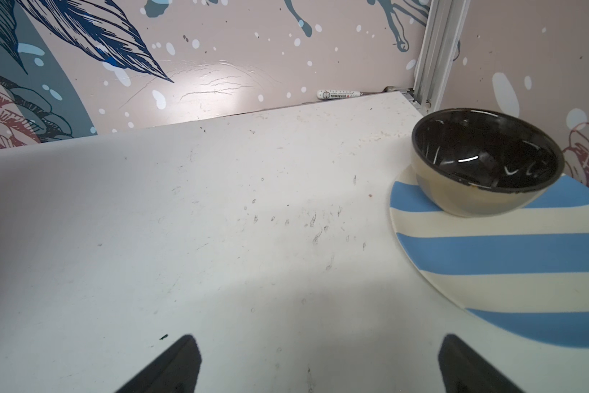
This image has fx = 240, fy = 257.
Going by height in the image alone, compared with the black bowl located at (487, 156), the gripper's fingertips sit lower.
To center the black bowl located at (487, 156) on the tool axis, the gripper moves 16 cm to the right and 3 cm up.
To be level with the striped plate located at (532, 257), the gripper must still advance 10 cm.
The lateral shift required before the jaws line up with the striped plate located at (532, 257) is 18 cm to the right.
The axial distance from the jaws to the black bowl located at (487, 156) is 17 cm.
